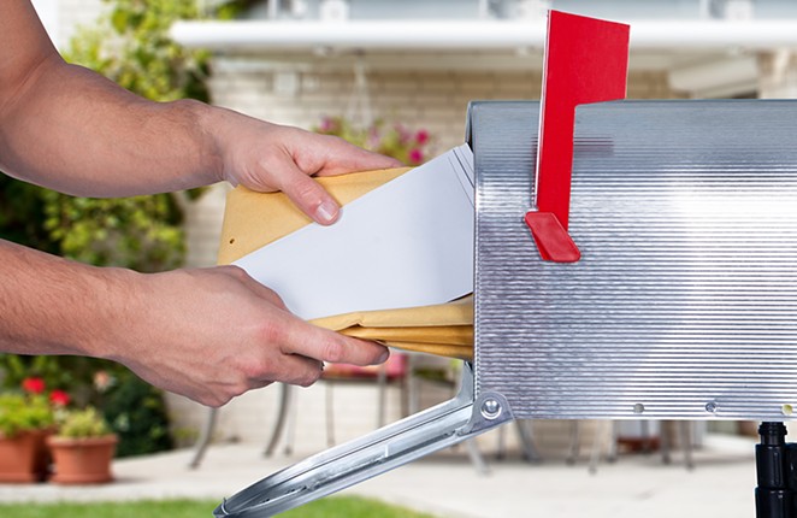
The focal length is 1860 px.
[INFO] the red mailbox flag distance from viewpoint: 1.2 metres
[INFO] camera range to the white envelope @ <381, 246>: 1.3 metres
